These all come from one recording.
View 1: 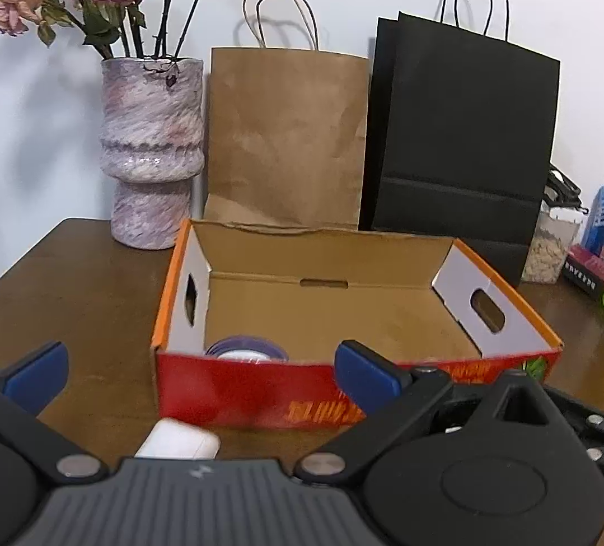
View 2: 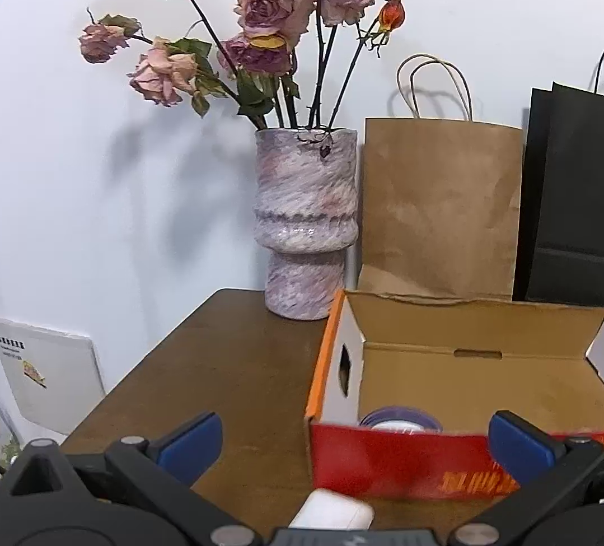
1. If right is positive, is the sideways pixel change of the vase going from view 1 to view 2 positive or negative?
positive
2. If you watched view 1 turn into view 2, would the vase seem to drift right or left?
right
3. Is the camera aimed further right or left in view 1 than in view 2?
right
